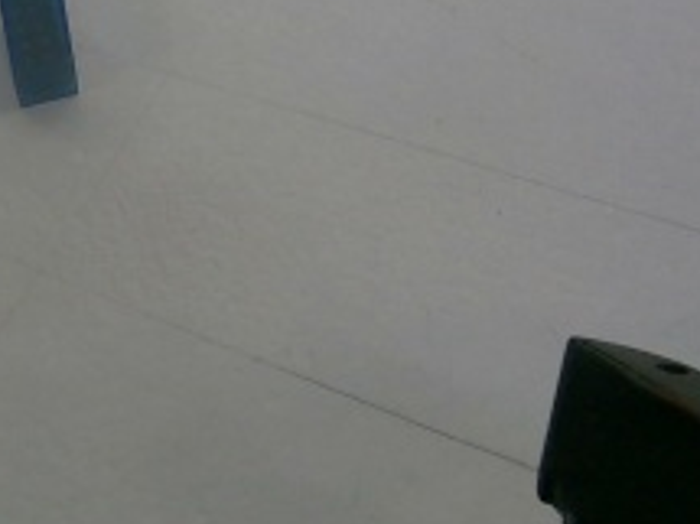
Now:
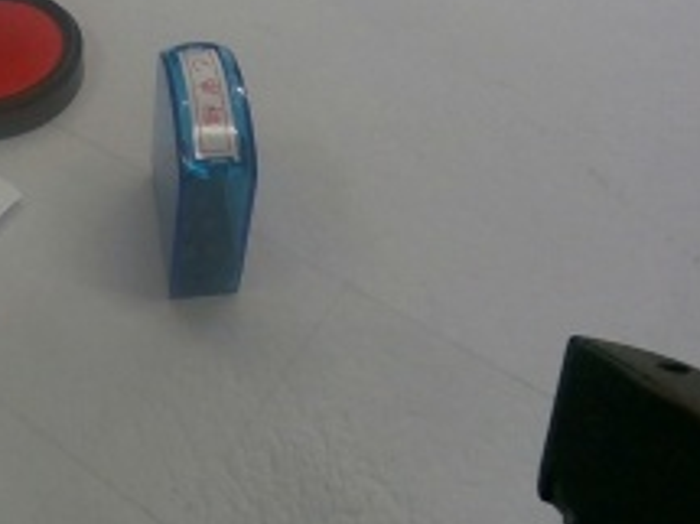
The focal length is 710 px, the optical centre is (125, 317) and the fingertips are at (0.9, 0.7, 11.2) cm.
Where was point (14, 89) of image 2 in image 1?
out of view
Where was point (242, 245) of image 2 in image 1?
[67, 40]
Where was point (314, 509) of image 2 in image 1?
[158, 235]
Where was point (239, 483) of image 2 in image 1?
[94, 228]
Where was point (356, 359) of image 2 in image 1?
[182, 125]
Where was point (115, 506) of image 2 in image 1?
out of view
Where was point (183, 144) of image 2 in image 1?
out of view
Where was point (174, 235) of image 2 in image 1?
[8, 49]
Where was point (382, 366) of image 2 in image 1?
[204, 126]
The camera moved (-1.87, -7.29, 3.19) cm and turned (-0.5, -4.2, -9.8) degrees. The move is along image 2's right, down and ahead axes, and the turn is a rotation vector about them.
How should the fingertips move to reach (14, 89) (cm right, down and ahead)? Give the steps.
Match in image 1: out of view, so can't triangulate
Depth by eye ≈ 24.6 cm
Right of the camera = (x - centre x) · depth / focal length = (14 - 125) · 24.6 / 710 = -3.8 cm
Down from the camera = (y - centre y) · depth / focal length = (89 - 317) · 24.6 / 710 = -7.9 cm
From the fingertips = (right, down, depth) - fingertips = (-3.8, -7.9, 24.6) - (0.9, 0.7, 11.2) = (-4.7, -8.6, 13.4) cm
Would the fingertips close on that exact spot? no
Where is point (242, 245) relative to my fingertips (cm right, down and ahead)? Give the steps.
Match in image 1: (67, 40)
Lens distortion: small
Without the rotation = (67, 40) rotated by (0.5, 4.2, 9.8) degrees = (167, 32)
Disparity in y = 32 - 245 = -213 px
Pixels from centre = 32 - 317 = -285 px
Depth = (focal length · move down - pixels from centre · move ahead) / disparity = (710 · (-7.29) - (-285) · 3.19) / (-213) = (-5175.9 - (-909.15)) / (-213) = -4266.75 / (-213) = 20.0 cm
Right of the camera = (x - centre x) · depth / focal length = (242 - 125) · 20.0 / 710 = 3.3 cm
Down from the camera = (y - centre y) · depth / focal length = (245 - 317) · 20.0 / 710 = -2.0 cm
From the fingertips = (right, down, depth) - fingertips = (3.3, -2.0, 20.0) - (0.9, 0.7, 11.2) = (2.4, -2.7, 8.8) cm
Would the fingertips close on that exact spot? no
